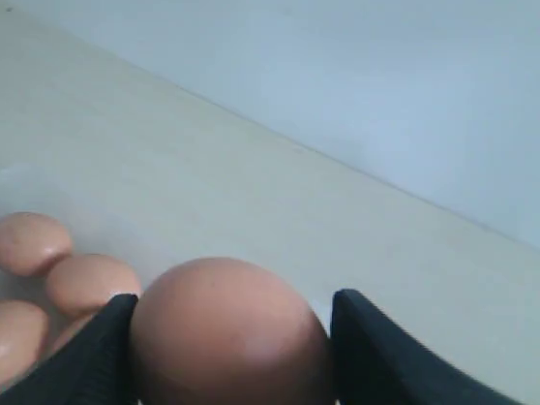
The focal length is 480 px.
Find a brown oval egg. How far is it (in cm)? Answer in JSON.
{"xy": [233, 365], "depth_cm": 9.5}
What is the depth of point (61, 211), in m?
0.386
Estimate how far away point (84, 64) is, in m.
0.566
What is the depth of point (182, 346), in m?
0.097
